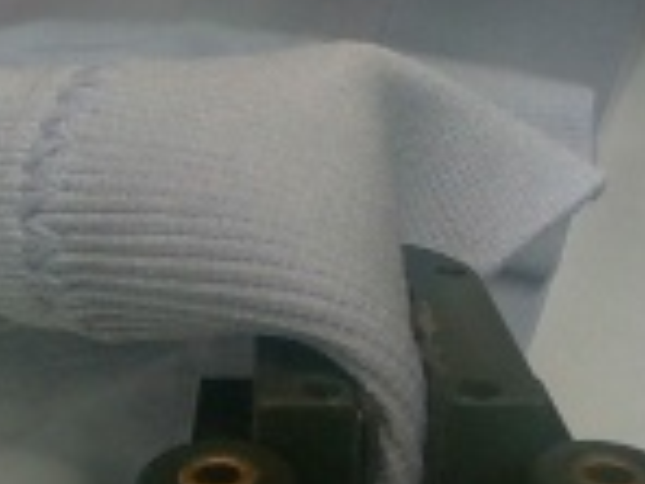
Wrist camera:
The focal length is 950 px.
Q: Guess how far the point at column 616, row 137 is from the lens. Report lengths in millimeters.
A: Approx. 227 mm.
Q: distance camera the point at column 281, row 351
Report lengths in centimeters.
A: Approx. 8.9 cm.
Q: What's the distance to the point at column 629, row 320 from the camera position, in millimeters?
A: Approx. 206 mm.
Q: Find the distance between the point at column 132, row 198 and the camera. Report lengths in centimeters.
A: Approx. 8.9 cm.
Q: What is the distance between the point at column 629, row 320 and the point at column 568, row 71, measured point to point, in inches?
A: Approx. 2.5 in.
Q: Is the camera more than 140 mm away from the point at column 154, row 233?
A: No.
